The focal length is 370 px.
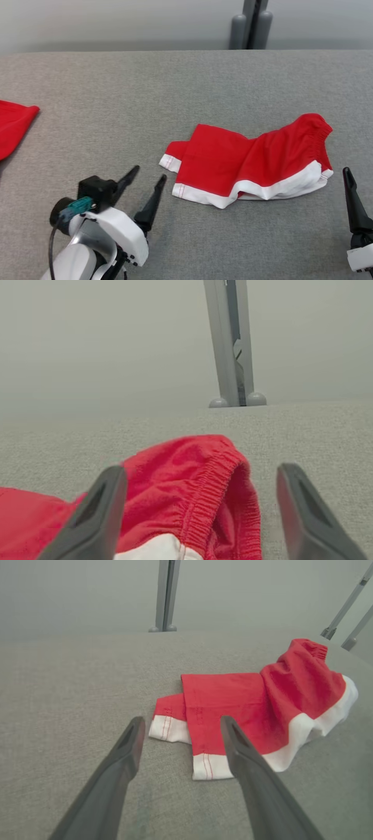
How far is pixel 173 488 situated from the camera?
0.206 meters

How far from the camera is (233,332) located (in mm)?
689

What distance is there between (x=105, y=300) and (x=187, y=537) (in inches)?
23.41

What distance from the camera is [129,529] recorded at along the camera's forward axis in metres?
0.188

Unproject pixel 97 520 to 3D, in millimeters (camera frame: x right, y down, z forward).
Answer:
(-20, 23, 83)

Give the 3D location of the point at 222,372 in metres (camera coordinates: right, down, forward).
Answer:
(0.068, -0.090, 0.724)

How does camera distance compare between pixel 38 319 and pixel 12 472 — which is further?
pixel 38 319

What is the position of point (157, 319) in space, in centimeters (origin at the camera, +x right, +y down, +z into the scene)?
(-5.3, -18.1, 69.1)

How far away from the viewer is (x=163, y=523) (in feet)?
0.603

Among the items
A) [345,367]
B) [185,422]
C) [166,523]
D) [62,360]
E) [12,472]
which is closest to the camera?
[166,523]

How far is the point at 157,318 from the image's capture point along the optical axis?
690mm

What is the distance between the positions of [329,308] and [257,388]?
0.191m

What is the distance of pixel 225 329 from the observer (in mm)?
683

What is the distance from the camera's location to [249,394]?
0.744 m

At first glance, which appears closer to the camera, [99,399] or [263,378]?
[263,378]

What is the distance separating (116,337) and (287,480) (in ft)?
2.191

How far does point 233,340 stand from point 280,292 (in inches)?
4.59

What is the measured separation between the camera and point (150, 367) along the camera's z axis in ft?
2.427

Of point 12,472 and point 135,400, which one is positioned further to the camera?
point 135,400

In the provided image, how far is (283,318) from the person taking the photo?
25.88 inches

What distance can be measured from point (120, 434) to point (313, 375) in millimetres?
435

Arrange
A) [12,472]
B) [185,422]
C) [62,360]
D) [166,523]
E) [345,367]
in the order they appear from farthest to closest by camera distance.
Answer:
[62,360]
[345,367]
[185,422]
[12,472]
[166,523]

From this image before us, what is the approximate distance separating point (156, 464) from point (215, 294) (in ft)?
1.635
